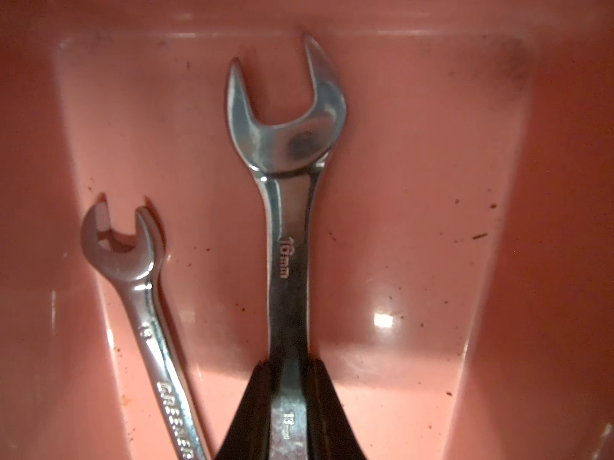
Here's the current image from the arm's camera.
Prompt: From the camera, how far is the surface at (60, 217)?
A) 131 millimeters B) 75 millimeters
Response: B

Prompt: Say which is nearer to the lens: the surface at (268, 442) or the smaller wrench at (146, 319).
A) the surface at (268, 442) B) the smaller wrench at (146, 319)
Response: A

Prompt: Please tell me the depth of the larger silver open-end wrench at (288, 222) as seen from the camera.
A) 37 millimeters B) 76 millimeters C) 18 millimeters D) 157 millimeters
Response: B

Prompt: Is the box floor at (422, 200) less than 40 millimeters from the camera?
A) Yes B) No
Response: B

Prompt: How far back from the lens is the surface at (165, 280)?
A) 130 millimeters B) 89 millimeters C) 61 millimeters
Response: B

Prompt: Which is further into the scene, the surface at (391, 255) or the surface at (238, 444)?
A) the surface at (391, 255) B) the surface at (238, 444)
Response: A

